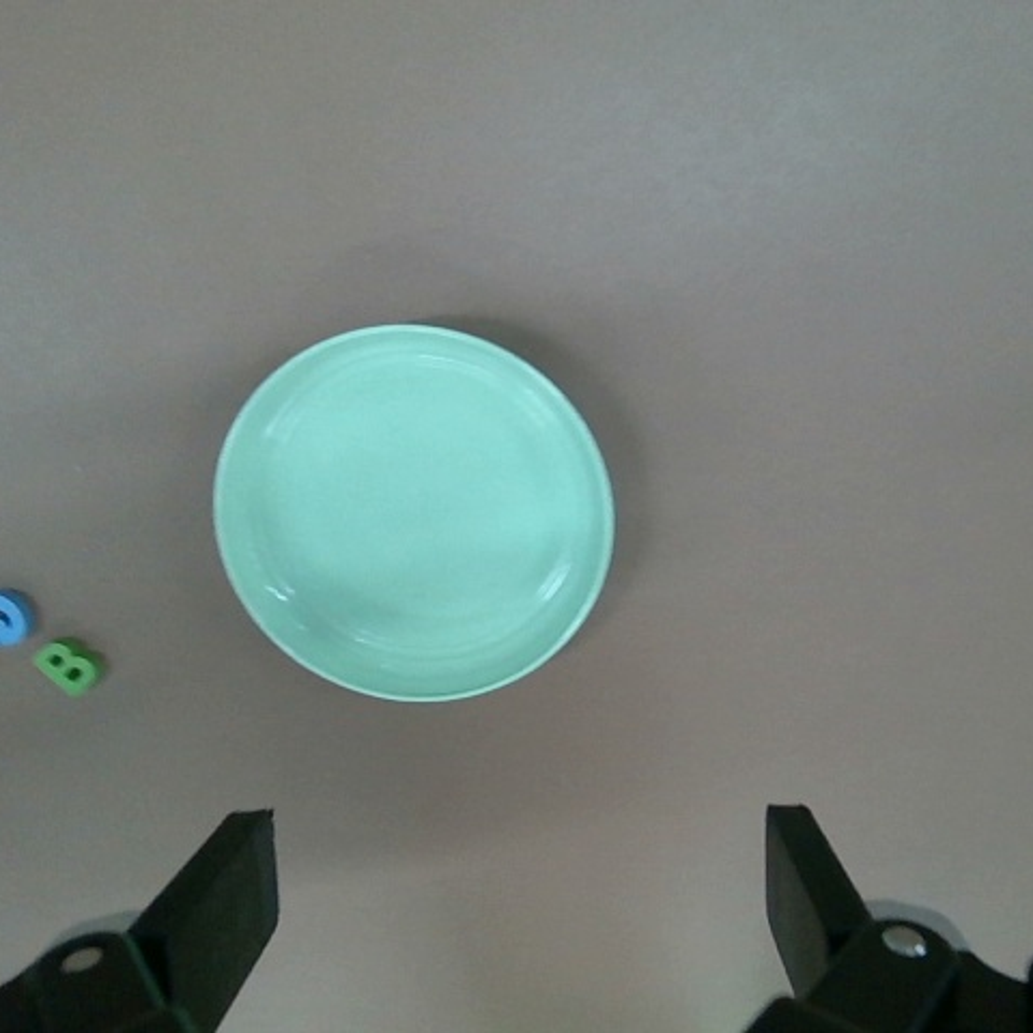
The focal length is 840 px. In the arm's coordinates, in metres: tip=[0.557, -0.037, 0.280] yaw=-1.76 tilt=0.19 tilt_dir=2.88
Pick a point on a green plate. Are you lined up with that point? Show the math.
Green plate: at (414, 500)
Going straight down, the gripper lands at: (556, 474)
Error right in the picture ~ -0.075 m
Error up in the picture ~ -0.014 m
Picture right, in the arm's axes = (cos(yaw), sin(yaw)) = (cos(-1.76), sin(-1.76)) = (-0.188, -0.982)
Picture up, in the arm's axes = (-sin(yaw), cos(yaw)) = (0.982, -0.188)
Move = error right * picture right + error up * picture up = -0.075 * (-0.188, -0.982) + (-0.014) * (0.982, -0.188) = (0.000, 0.076) m
New position = tip + move = (0.557, -0.037) + (0.000, 0.076) = (0.557, 0.039) m
Distance to move = sqrt(0.000**2 + 0.076**2) = 0.076 m
Lined up (within 0.02 m)? 0.076 >= 0.02, so no
